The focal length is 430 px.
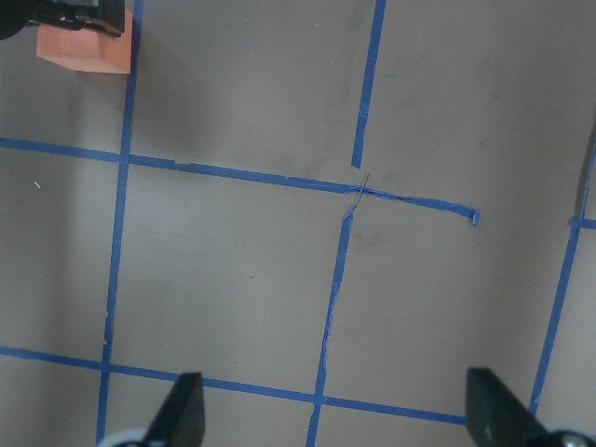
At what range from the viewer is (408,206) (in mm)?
456

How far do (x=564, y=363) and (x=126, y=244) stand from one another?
500mm

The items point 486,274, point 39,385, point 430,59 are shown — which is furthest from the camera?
point 39,385

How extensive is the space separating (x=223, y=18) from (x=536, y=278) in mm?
426

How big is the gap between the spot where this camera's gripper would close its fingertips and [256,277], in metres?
0.319

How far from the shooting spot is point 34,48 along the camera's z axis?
1.473 feet

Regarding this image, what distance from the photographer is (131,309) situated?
48.4 cm

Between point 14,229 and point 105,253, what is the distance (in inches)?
4.15

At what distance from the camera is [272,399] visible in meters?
0.493

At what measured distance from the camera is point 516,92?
43.6 cm

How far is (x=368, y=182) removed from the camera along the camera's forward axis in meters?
0.454

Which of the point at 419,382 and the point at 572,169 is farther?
the point at 419,382

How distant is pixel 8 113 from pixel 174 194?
197mm

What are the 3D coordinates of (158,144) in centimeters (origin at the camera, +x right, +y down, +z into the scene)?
(-14.9, -8.5, 45.8)

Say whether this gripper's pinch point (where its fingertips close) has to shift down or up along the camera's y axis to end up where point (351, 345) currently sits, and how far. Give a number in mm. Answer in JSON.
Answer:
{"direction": "down", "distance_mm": 75}

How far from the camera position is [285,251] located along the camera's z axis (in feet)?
1.537

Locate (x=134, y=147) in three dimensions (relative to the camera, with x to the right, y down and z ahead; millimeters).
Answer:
(-175, -82, 459)

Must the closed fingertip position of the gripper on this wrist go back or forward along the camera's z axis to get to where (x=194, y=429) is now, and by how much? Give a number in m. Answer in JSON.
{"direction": "back", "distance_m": 0.028}

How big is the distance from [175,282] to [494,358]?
1.186 feet

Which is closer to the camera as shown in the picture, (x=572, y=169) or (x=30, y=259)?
(x=572, y=169)

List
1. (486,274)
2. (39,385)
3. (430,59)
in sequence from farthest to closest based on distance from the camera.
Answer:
(39,385)
(486,274)
(430,59)

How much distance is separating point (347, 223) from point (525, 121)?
208 millimetres

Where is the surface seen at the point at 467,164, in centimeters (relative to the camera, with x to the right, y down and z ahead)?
(17.5, -6.3, 44.8)

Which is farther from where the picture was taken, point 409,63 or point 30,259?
point 30,259

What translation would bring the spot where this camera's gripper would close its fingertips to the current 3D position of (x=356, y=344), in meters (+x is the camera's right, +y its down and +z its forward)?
(0.051, 0.074, 0.319)

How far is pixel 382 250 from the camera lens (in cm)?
46.4

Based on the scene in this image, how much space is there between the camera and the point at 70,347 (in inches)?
19.44
